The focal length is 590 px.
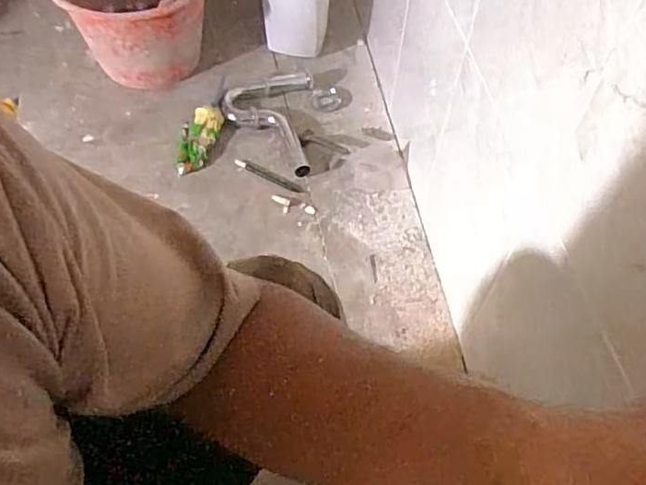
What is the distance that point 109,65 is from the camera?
113.5cm

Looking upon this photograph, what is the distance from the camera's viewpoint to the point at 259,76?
1184 mm

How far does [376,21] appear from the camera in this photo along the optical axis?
1439 mm

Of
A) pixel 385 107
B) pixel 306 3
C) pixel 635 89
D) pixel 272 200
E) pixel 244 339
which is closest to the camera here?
pixel 244 339

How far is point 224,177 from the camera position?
1.069 meters

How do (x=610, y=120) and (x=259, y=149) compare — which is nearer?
(x=610, y=120)

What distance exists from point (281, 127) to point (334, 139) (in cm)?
10.2

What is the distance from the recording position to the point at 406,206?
3.330 feet

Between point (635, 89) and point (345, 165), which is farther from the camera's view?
point (345, 165)

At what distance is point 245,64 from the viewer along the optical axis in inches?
48.02

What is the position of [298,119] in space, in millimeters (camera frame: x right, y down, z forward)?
(-47, -232, 1108)

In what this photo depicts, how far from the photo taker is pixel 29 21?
131.0 centimetres

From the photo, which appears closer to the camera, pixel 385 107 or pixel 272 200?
pixel 272 200

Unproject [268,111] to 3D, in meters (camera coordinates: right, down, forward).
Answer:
(-0.101, -0.245, 1.097)

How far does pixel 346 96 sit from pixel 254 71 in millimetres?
209

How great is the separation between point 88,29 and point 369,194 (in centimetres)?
57.5

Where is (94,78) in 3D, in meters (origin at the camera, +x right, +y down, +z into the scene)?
(-0.468, -0.336, 1.224)

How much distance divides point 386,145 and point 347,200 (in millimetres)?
133

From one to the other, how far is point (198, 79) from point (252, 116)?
0.559 feet

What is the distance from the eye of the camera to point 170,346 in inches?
13.13

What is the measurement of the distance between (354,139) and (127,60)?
441 millimetres

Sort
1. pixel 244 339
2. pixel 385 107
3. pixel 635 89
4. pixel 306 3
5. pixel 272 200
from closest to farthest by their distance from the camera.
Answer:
pixel 244 339
pixel 635 89
pixel 272 200
pixel 385 107
pixel 306 3

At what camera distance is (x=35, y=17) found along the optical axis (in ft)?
4.313
